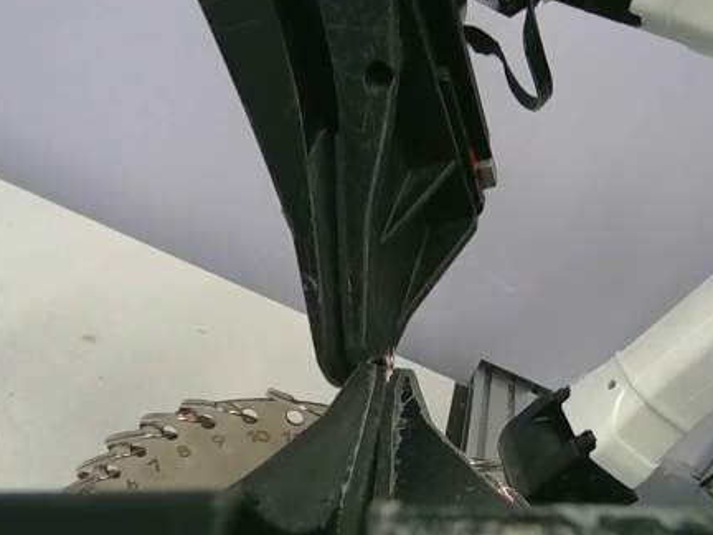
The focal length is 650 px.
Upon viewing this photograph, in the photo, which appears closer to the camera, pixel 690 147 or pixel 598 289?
pixel 690 147

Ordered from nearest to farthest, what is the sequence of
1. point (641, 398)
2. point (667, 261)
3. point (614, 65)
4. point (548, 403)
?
point (641, 398), point (548, 403), point (614, 65), point (667, 261)

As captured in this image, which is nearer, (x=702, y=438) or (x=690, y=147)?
(x=690, y=147)

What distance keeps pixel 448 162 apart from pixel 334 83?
43 millimetres

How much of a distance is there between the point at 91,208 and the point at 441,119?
2.236ft

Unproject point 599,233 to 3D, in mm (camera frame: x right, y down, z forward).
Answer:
(256, -36, 668)

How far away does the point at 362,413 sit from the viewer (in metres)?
0.109

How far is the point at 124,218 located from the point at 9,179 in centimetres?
14.8

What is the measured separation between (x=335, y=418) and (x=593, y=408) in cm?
32.7

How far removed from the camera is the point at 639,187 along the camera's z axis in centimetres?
64.2

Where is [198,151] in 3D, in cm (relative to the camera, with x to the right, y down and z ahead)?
(-17.2, -12.7, 73.8)

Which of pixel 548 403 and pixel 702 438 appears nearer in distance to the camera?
pixel 548 403

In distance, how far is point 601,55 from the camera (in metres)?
0.610

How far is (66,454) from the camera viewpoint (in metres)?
0.446

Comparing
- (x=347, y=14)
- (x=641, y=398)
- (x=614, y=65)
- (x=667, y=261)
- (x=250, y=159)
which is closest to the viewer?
(x=347, y=14)

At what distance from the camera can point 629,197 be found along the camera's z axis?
0.648m

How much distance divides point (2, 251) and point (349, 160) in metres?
0.551

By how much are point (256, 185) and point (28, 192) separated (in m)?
0.285

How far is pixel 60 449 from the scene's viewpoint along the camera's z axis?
0.447 metres

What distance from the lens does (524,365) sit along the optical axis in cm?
73.9

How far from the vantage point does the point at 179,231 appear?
0.779 meters

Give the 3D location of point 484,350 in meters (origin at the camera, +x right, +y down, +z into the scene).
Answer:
(0.149, 0.097, 0.743)

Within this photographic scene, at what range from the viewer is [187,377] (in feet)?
1.830
